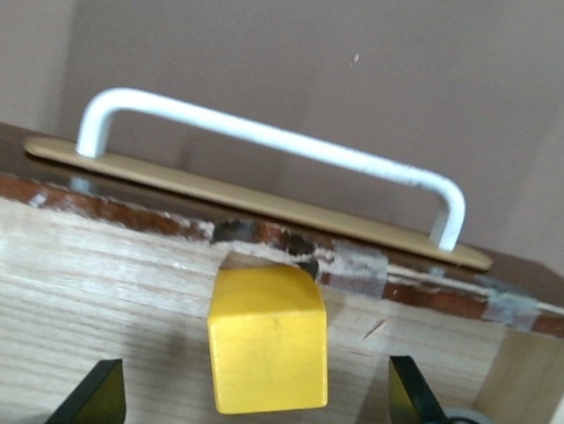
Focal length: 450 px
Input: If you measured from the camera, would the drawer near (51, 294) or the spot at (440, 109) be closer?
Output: drawer near (51, 294)
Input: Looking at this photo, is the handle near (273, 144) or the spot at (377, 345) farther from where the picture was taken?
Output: spot at (377, 345)
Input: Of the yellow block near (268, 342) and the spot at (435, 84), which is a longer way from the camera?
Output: spot at (435, 84)
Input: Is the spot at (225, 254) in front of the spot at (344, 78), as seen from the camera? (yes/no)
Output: yes
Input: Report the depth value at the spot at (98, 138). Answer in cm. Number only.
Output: 18.0
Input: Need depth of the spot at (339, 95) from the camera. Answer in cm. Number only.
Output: 32.2
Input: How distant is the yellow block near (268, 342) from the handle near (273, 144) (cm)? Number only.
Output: 8.1
